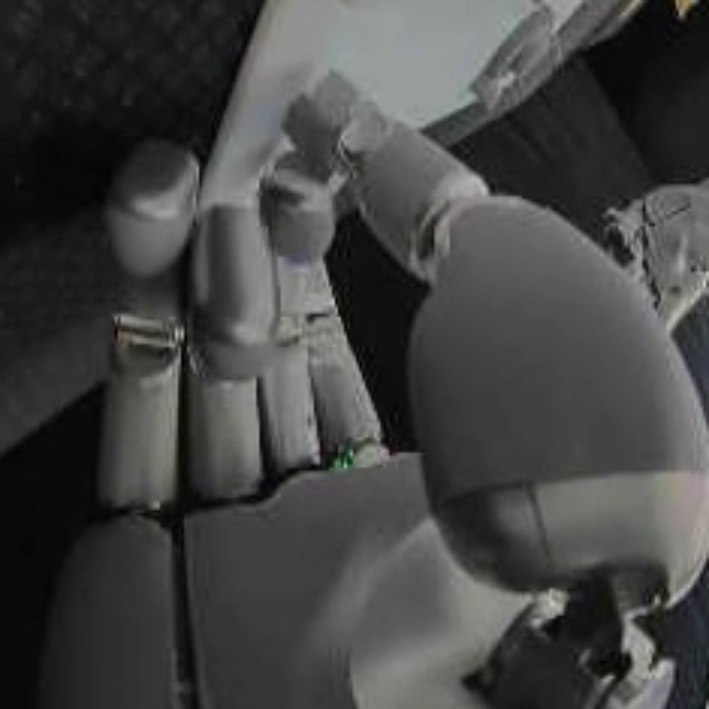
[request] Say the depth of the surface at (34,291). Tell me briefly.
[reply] 11.0 cm or so.
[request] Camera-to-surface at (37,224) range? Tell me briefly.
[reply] About 8.8 cm from the camera.
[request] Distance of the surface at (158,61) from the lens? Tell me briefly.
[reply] 7.6 cm from the camera.
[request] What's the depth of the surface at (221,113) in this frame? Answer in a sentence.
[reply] The camera is 10.9 cm from the surface at (221,113).
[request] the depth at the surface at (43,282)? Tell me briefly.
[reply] Depth: 11.0 cm.
